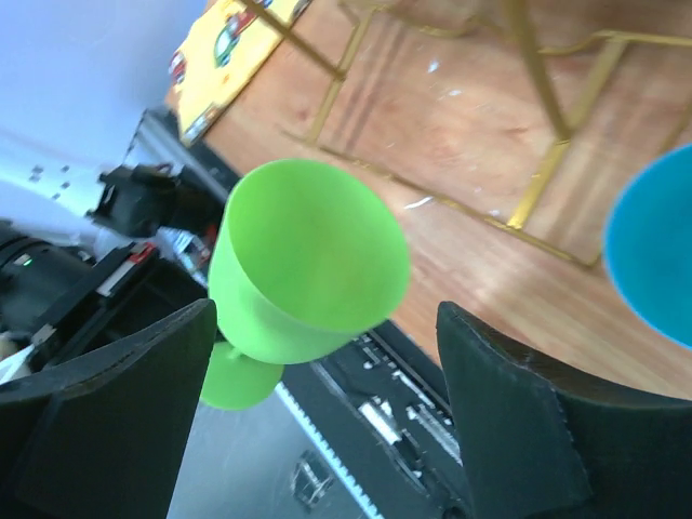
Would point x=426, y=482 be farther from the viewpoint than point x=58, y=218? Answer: No
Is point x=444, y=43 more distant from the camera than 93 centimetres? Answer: No
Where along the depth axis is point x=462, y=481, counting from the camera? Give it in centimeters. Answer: 35.1 centimetres
